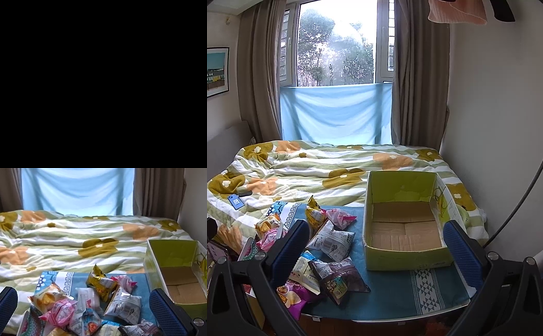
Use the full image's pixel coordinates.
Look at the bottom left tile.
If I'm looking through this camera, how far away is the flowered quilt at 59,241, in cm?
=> 110.0 cm
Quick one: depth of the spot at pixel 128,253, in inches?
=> 39.6 in
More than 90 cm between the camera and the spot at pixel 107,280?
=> nope
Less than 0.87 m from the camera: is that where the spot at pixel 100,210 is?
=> nope
